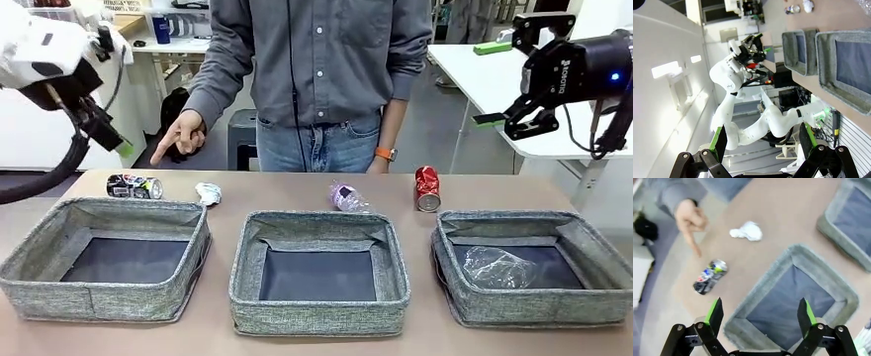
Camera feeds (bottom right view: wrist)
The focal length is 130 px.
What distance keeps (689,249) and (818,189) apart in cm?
154.2

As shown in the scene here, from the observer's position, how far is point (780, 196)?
376 mm

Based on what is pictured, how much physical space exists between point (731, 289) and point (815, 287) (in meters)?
0.239

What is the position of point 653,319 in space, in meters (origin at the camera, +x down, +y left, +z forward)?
(0.856, 1.687, 1.712)

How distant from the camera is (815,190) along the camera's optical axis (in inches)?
13.72

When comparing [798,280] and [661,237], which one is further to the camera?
[661,237]

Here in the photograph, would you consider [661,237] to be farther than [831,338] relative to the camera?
Yes

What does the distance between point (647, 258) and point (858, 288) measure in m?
2.300

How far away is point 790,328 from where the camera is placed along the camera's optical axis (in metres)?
0.345

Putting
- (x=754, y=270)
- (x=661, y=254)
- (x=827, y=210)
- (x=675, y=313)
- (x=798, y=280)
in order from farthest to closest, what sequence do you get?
(x=661, y=254) → (x=675, y=313) → (x=754, y=270) → (x=798, y=280) → (x=827, y=210)

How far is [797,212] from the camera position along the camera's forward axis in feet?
1.182

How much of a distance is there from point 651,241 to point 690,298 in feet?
6.818

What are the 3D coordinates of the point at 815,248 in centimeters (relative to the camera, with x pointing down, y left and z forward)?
(-5.7, -17.0, 34.2)

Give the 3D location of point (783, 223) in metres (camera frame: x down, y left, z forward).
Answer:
(-0.130, -0.085, 0.369)

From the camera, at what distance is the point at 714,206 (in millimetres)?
1564

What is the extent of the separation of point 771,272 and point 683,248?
1589mm

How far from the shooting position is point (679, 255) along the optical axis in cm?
157.1

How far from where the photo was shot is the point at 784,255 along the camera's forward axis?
0.282m

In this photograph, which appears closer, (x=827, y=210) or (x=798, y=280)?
(x=827, y=210)

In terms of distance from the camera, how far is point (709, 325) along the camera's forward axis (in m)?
0.099

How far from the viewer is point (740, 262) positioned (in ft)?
1.289

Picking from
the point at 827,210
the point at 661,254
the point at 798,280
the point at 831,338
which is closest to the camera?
the point at 831,338

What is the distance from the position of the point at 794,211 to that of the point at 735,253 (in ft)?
0.712
